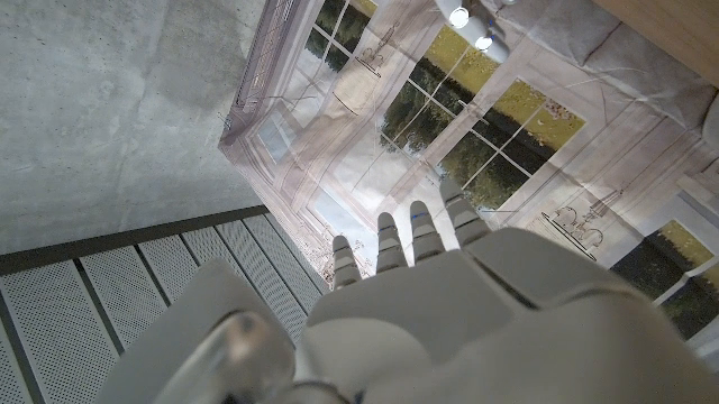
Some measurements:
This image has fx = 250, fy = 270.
Am I right that pixel (391,134) is closer to the camera than pixel (536,104), or not? Return a boolean.
Answer:
false
Which sits closer to the camera, pixel (544,90) or pixel (384,116), in this frame?
Answer:
pixel (544,90)
Which of pixel (551,73) and pixel (93,294) is at the greater distance from the camera?
Answer:
pixel (93,294)
